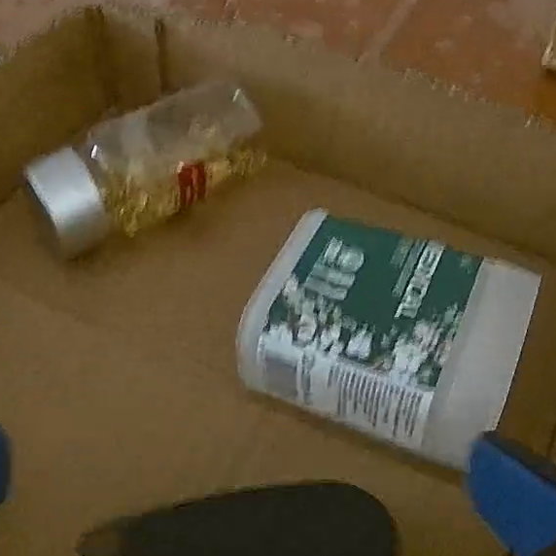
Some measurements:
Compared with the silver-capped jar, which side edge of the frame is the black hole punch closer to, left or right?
right
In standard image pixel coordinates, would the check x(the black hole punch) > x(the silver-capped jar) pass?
yes
